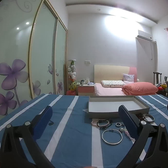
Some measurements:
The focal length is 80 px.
depth to the surface at [107, 78] ... 7.6 feet
the surface at [117, 71] camera distance ... 7.4 feet
the surface at [139, 41] distance to camera ... 6.7 feet
the surface at [98, 32] distance from viewpoint ... 7.0 feet
depth order the surface at [63, 46] vs the surface at [135, 128] - farther ... the surface at [63, 46]
depth of the surface at [57, 105] ... 1.4 feet
the surface at [98, 32] distance from the surface at [57, 105] ... 8.3 feet
Euclidean distance the surface at [139, 41] to the surface at [135, 128] ... 10.5 feet
